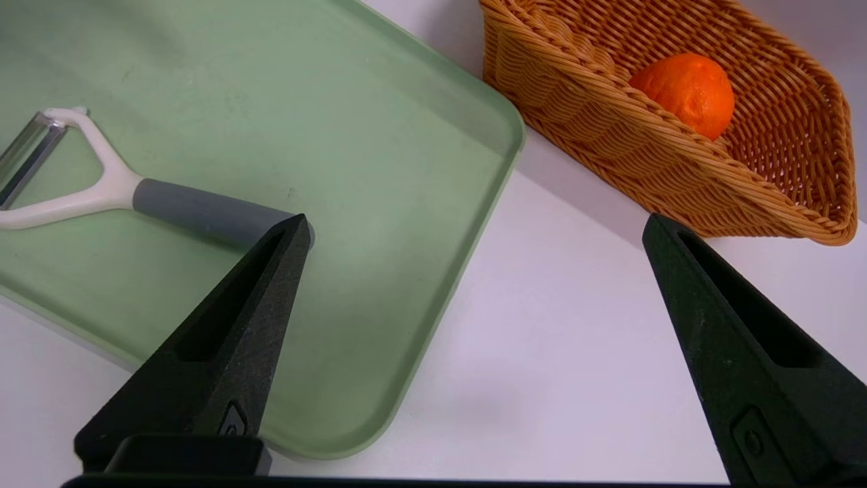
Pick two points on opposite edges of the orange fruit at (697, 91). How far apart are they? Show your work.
True size ~ 6.2 cm
Edge pixels: (657, 62), (731, 115)
Apparent size = sqrt((731 - 657)**2 + (115 - 62)**2) = 91 px
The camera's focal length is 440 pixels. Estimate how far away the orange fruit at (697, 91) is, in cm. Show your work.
Depth = focal length * true size / apparent size = 440 * 6.2 / 91 = 30.0 cm
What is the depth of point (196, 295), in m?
0.214
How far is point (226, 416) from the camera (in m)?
0.072
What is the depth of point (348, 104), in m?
0.289
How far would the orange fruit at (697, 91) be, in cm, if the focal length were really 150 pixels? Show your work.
Depth = focal length * true size / apparent size = 150 * 6.2 / 91 = 10.2 cm
